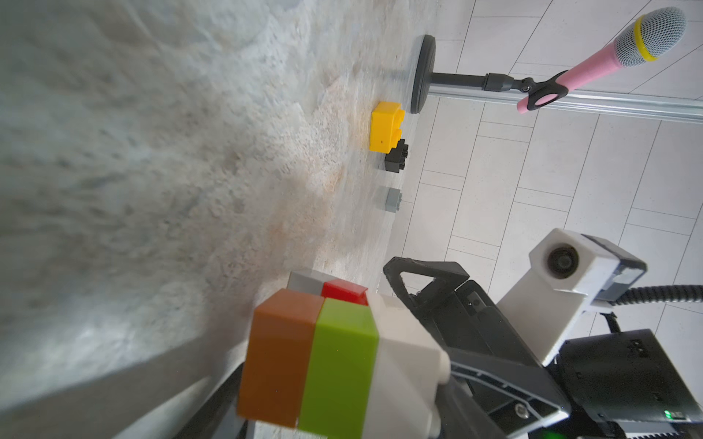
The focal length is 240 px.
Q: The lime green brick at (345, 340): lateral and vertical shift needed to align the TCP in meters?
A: right 0.001, up 0.033
